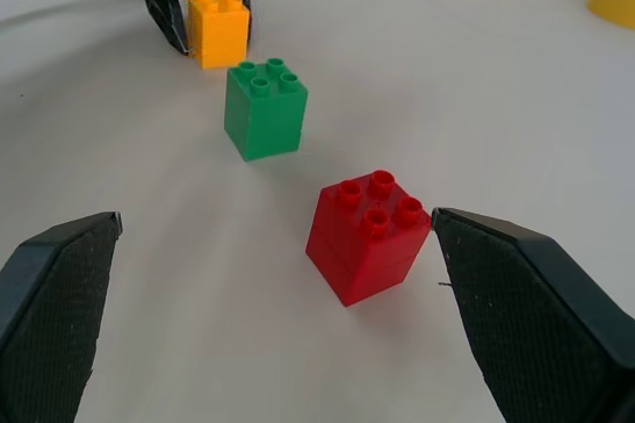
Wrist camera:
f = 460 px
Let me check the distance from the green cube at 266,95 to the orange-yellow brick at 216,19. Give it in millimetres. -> 91mm
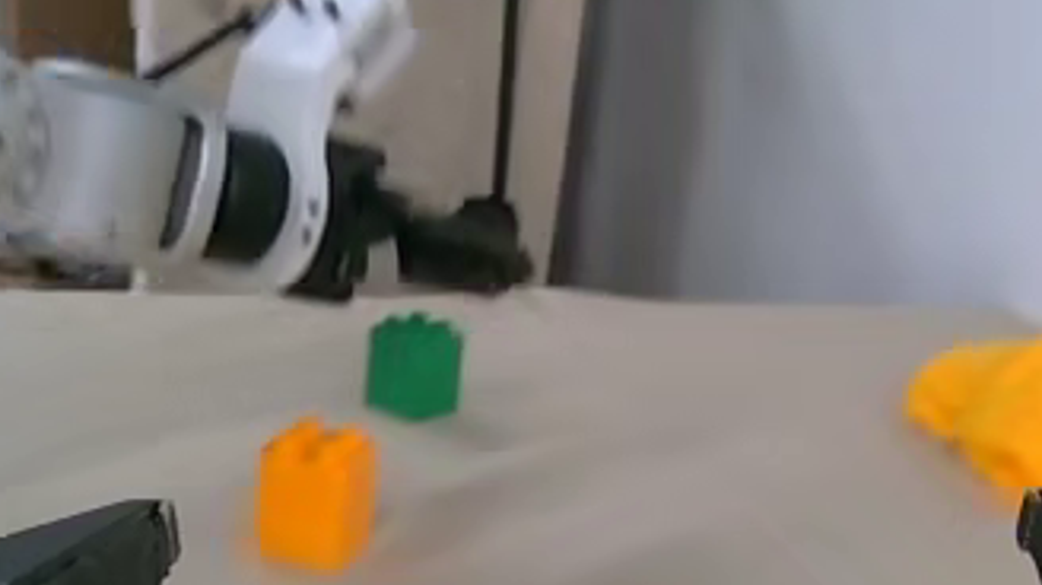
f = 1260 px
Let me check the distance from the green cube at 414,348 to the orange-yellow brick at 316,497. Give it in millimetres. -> 155mm
